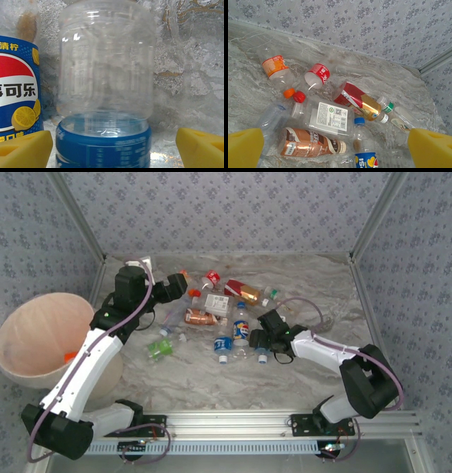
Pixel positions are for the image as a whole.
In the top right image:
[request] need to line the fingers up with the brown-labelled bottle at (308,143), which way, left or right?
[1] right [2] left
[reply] [2]
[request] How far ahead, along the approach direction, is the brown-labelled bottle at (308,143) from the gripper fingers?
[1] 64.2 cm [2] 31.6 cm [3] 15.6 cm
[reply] [3]
